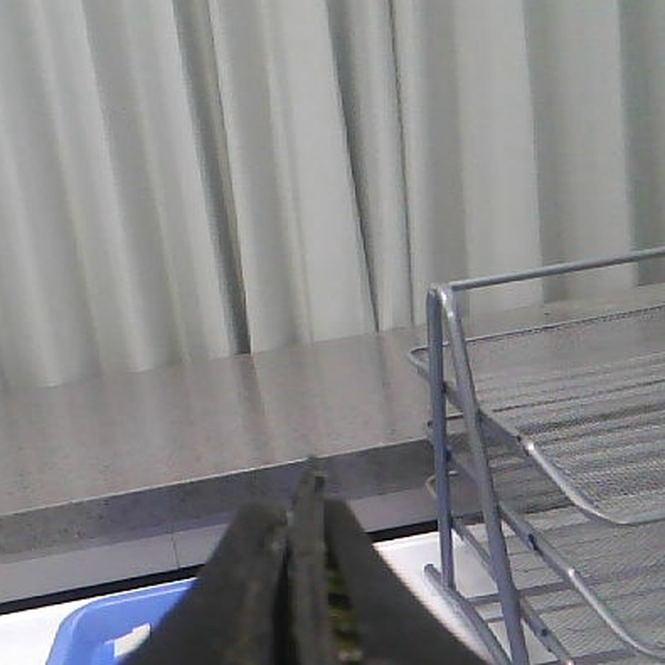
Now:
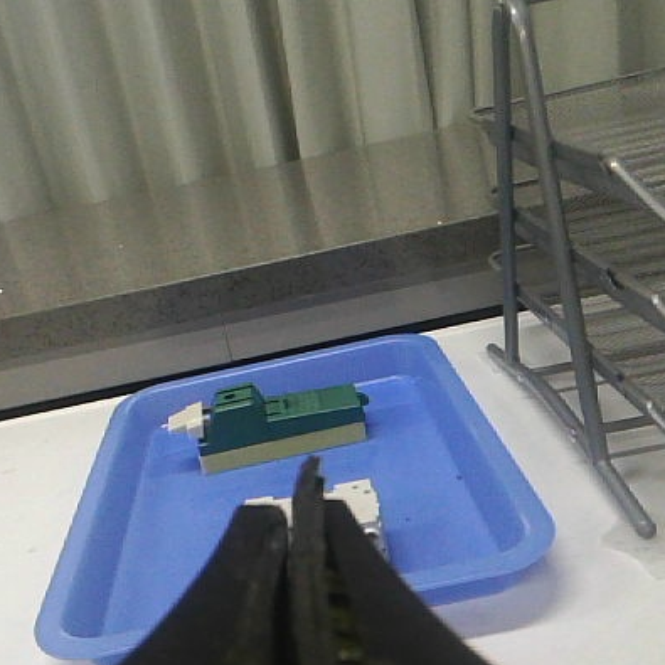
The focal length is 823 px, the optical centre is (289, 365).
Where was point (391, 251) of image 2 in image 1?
[336, 468]
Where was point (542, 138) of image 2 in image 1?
[470, 407]
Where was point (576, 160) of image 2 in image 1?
[498, 432]
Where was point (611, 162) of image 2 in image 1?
[528, 445]
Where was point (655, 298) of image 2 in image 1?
[571, 572]
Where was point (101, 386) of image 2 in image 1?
[49, 591]
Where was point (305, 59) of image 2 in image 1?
[258, 264]
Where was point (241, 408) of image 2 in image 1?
hidden
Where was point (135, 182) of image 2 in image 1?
[90, 367]
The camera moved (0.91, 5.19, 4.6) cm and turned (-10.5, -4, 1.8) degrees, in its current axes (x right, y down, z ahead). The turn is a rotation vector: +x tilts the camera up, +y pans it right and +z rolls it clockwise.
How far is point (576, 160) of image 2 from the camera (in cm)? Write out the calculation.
In image 1: (498, 432)
Lens distortion: small
Corrected for the turn = (498, 432) rotated by (10.5, 4, -1.8) degrees = (561, 273)
Disparity in y = 273 - 160 = 113 px
Pixels from centre = 273 - 365 = -92 px
Depth = (focal length * move down - pixels from centre * move ahead) / disparity = (823 * 5.19 - (-92) * 4.6) / 113 = (4271.37 - (-423.2)) / 113 = 4694.57 / 113 = 41.5 cm
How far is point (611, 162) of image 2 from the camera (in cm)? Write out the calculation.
In image 1: (528, 445)
Lens distortion: small
Corrected for the turn = (528, 445) rotated by (10.5, 4, -1.8) degrees = (592, 285)
Disparity in y = 285 - 162 = 123 px
Pixels from centre = 285 - 365 = -80 px
Depth = (focal length * move down - pixels from centre * move ahead) / disparity = (823 * 5.19 - (-80) * 4.6) / 123 = (4271.37 - (-368)) / 123 = 4639.37 / 123 = 37.7 cm
